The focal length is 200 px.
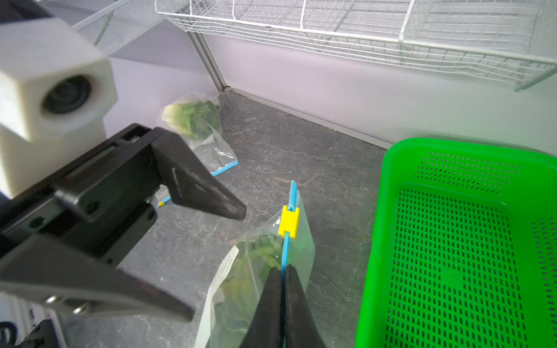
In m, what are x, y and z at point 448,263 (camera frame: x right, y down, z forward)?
(0.281, 0.147, 0.325)

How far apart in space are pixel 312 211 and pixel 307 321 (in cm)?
37.2

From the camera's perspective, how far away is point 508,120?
0.996ft

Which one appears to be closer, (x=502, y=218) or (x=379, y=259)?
(x=379, y=259)

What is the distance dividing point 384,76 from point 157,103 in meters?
0.65

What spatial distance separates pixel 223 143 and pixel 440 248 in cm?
54.8

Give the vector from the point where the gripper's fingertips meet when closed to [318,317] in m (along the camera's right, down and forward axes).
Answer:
(0.065, 0.185, 0.236)

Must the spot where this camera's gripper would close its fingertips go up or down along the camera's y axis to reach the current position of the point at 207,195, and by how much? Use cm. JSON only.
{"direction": "up", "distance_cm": 3.5}

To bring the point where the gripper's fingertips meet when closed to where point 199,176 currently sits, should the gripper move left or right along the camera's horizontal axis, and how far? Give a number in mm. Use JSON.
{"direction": "left", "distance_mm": 53}

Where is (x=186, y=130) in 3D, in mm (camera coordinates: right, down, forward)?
(-263, -101, 552)

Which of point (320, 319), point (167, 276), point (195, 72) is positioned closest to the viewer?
point (320, 319)

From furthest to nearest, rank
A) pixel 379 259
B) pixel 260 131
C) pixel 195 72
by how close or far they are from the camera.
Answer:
1. pixel 195 72
2. pixel 260 131
3. pixel 379 259

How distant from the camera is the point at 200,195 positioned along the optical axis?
13.1cm

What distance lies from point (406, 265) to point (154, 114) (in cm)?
76.4

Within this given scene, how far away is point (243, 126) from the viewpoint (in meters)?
0.62

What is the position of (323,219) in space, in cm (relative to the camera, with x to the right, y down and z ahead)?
(9.2, 10.0, 41.5)

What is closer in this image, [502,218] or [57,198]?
[57,198]

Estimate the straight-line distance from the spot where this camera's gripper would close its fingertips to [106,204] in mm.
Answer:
104

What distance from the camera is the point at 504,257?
31.4 centimetres

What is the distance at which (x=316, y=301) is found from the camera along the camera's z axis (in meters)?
0.34

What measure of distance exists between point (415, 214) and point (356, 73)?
0.29 m

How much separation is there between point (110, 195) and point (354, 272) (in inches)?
14.64

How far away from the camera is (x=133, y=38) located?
1.308ft

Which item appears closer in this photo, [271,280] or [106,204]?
[271,280]

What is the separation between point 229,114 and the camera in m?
0.67

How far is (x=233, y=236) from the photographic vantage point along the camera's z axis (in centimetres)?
43.8

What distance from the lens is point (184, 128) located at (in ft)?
1.82
